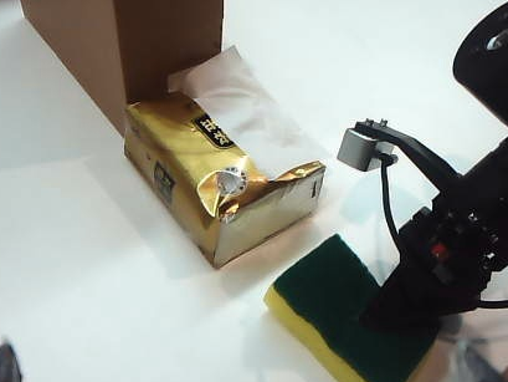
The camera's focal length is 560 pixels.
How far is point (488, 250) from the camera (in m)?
0.333
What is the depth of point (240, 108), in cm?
44.7
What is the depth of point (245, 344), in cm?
37.1
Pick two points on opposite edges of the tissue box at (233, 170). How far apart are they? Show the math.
Physical span: about 13.6 cm
Edge pixels: (172, 93), (279, 229)
Span in the image = sqrt((279 - 172)^2 + (229 - 93)^2) = 173 px
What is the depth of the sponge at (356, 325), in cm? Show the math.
Physical span: about 10.1 cm
Edge pixels: (292, 266), (410, 376)
Span in the image = sqrt((410 - 292)^2 + (376 - 266)^2) = 161 px
Depth = focal length * physical span / span in the image = 560 * 10.1 / 161 = 35.1 cm
